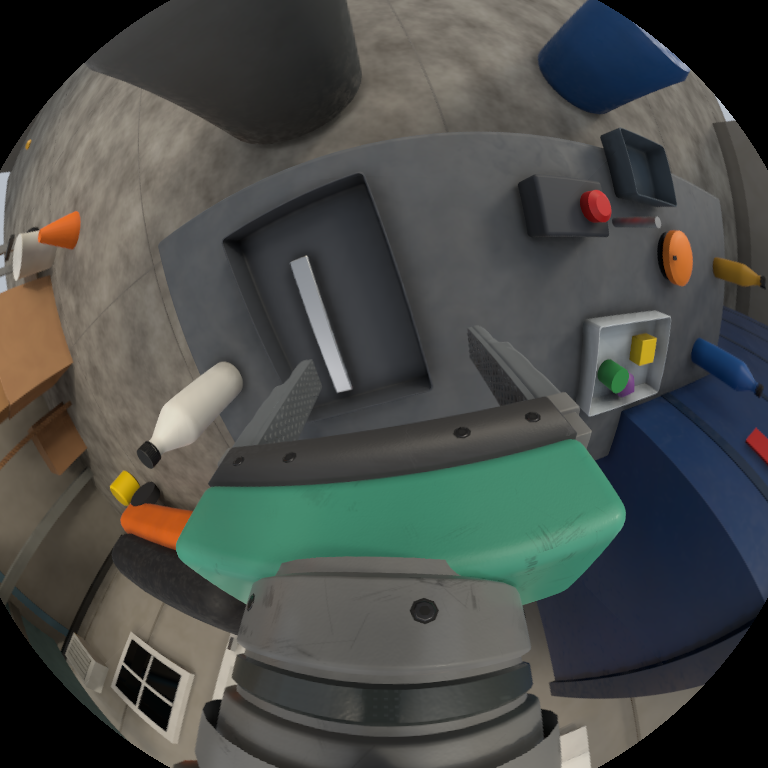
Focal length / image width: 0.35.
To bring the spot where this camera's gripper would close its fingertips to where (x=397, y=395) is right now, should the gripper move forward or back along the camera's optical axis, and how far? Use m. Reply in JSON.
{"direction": "forward", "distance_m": 0.215}

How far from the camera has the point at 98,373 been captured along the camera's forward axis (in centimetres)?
128.4

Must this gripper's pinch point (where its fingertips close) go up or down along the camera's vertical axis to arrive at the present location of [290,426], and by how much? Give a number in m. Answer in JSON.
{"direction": "down", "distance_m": 0.041}

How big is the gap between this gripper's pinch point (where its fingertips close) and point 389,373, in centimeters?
24.2

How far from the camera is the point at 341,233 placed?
0.331 metres

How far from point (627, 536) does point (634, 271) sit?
2.048 ft

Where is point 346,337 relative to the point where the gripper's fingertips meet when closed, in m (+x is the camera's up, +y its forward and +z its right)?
(0.054, 0.217, -0.063)

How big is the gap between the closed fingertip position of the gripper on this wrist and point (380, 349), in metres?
0.227

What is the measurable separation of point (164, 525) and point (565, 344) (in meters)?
2.458

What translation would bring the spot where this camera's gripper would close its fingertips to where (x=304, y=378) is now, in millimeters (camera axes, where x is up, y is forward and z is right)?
(-15, -18, -57)

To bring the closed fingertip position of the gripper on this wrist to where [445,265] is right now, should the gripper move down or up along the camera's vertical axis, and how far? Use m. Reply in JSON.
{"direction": "up", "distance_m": 0.153}

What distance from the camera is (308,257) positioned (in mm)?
333

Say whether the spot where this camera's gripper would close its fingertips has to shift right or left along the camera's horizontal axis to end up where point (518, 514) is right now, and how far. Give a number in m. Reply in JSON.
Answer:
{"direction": "right", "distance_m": 0.020}

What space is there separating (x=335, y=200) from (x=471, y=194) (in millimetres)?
195

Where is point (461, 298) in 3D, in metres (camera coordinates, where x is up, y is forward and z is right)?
(0.128, 0.371, 0.116)

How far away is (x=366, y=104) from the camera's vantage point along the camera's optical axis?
0.664 meters

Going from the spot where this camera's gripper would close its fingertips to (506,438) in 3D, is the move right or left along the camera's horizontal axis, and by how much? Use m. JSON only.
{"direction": "right", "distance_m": 0.026}

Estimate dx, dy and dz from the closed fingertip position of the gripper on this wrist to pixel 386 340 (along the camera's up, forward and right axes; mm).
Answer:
(48, 217, -1)

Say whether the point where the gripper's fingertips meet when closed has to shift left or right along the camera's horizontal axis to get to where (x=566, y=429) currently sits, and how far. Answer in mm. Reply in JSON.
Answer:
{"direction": "right", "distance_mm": 42}

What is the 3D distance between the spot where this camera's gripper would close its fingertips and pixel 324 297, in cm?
23.9
